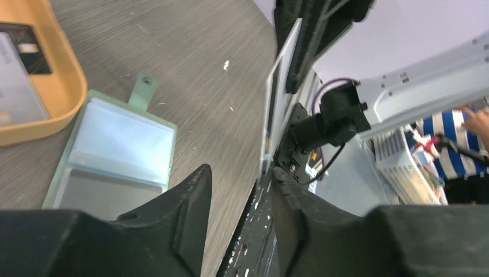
Estimate depth: the silver credit card located at x=22, y=109. Measure in mm.
=> 203 millimeters
How far sideways must you move the gripper to be aligned with the silver credit card located at x=22, y=109 in mm?
=> left 181 millimeters
